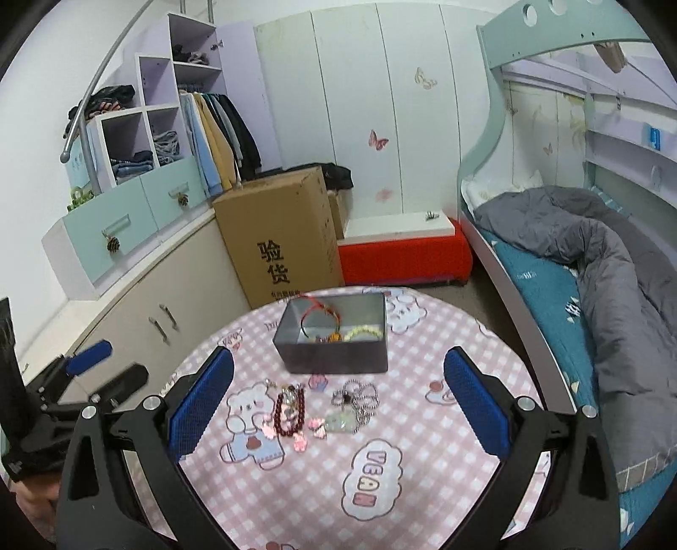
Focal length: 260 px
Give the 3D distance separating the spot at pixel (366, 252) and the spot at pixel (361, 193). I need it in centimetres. Roughly 43.7cm
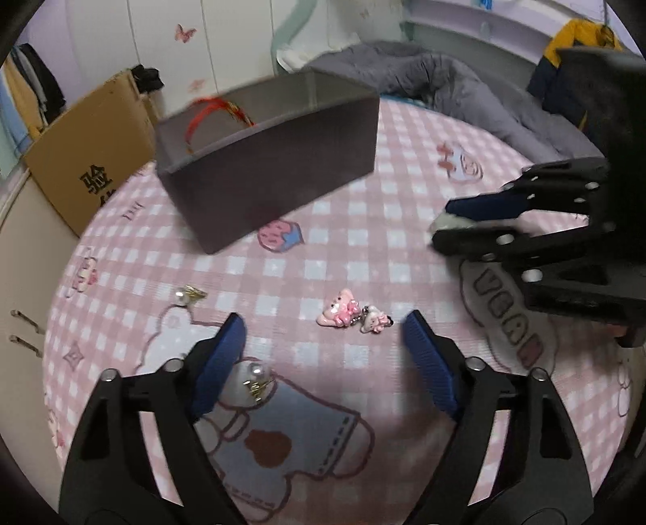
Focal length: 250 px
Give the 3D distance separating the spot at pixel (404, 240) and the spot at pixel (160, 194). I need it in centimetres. Roughly 20.9cm
